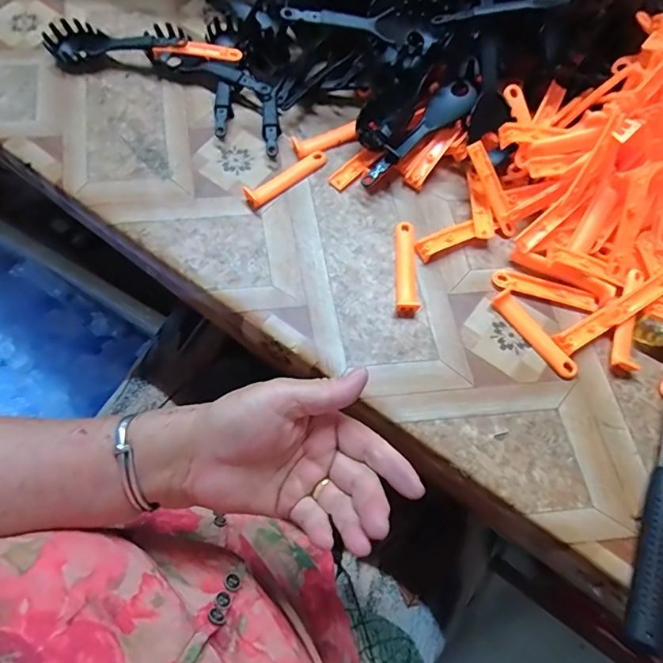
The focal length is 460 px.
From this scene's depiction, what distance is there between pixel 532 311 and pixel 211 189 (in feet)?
0.886

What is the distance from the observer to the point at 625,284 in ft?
1.119

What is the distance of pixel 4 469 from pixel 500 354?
324 mm

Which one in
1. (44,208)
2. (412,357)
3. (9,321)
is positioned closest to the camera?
(412,357)

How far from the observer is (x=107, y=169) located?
37.7 cm

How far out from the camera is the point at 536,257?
1.124 ft

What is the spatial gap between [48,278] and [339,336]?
1.837 feet

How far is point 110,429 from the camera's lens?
27.6 centimetres

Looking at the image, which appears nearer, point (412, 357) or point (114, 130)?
point (412, 357)

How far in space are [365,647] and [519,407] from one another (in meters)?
0.252

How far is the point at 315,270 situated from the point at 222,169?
0.123 m

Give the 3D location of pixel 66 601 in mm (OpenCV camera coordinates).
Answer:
(-133, 135, 230)

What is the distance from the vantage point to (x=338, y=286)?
35.0cm

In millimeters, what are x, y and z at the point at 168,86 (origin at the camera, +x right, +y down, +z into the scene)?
(-145, -218, 409)

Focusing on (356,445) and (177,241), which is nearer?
(356,445)

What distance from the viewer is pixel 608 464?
30.7cm

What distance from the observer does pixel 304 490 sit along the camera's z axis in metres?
0.295

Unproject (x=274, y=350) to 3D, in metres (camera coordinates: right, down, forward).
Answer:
(-0.043, 0.014, 0.342)

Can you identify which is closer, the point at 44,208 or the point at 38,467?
the point at 38,467

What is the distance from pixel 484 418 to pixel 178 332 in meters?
0.328

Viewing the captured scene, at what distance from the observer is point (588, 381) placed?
32.5cm

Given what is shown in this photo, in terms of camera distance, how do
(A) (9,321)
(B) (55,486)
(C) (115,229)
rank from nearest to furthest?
(B) (55,486), (C) (115,229), (A) (9,321)

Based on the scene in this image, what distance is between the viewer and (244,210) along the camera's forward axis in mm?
371
